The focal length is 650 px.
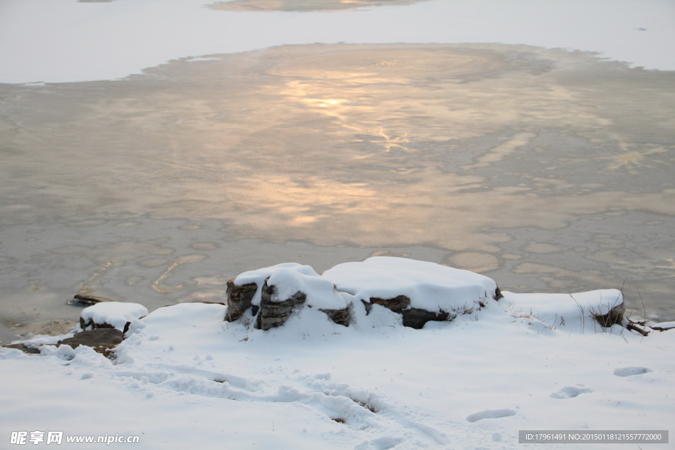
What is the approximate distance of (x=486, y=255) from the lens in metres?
7.86

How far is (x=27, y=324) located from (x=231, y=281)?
2.16 metres

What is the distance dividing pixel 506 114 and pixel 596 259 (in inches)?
328

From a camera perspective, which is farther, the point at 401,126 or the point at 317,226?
the point at 401,126

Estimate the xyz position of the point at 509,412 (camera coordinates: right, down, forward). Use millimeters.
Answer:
(1054, 1149, 3973)

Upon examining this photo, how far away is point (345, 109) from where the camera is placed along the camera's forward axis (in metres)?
16.3

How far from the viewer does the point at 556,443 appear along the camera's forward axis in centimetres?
358

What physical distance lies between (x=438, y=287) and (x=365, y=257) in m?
2.24

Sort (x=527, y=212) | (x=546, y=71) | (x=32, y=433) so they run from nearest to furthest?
(x=32, y=433) → (x=527, y=212) → (x=546, y=71)

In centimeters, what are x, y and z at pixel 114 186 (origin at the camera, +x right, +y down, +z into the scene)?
(-370, -64, 1072)

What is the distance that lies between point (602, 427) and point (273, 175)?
8.20 meters

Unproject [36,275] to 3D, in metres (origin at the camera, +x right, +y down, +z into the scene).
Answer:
(-3.44, 0.57, 7.39)

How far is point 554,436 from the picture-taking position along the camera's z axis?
3.64 meters

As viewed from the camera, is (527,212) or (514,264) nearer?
(514,264)

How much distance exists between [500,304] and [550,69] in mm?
18215

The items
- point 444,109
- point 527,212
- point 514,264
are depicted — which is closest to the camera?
point 514,264

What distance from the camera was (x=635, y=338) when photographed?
5.41 m

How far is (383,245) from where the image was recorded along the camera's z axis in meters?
8.25

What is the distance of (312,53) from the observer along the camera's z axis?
26609 millimetres

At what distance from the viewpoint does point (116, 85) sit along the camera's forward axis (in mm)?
20125

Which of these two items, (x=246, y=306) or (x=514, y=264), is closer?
(x=246, y=306)

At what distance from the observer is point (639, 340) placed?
5320 millimetres

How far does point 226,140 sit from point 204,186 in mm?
3088
